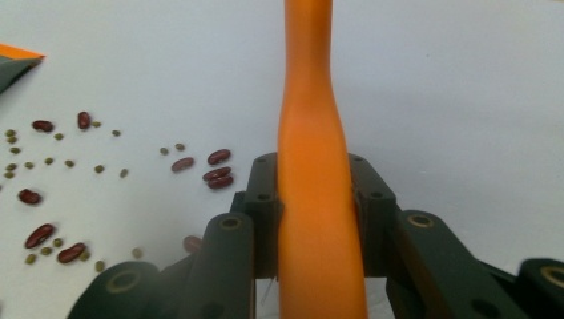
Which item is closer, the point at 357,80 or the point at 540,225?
the point at 540,225

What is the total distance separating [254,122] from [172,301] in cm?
14.6

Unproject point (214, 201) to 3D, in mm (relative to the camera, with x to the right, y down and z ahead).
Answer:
(-39, 25, 169)

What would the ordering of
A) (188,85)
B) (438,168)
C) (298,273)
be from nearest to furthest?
(298,273) < (438,168) < (188,85)

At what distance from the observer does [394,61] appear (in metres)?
0.209

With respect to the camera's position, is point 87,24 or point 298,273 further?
point 87,24

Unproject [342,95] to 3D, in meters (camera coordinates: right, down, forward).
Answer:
(0.042, -0.044, 0.199)

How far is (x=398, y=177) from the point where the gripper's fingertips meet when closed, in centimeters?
7.8

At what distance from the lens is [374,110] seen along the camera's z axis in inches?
7.44

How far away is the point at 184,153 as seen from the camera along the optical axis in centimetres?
18.8

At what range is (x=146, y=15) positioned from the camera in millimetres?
269

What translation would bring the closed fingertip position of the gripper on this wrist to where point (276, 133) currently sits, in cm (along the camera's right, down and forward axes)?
(-1.2, -2.3, 7.5)

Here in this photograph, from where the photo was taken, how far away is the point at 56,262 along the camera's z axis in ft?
0.526

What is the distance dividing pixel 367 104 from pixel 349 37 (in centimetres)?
6.7

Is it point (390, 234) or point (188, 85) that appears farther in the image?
point (188, 85)

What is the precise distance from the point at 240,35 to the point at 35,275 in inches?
8.36

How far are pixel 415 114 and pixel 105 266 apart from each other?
203 mm

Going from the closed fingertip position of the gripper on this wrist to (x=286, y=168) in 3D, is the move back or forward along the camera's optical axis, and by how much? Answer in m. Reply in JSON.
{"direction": "back", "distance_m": 0.029}

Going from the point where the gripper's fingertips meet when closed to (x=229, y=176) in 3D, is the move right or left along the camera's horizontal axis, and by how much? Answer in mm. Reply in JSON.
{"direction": "left", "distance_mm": 40}

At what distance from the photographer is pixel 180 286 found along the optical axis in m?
0.061

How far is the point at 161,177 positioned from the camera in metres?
0.180

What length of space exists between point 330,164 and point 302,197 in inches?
0.49

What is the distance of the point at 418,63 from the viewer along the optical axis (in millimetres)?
206

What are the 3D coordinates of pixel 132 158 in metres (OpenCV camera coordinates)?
(-0.098, 0.000, 0.190)

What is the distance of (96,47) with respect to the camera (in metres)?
0.254

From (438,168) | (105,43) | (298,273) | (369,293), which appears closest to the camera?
(298,273)
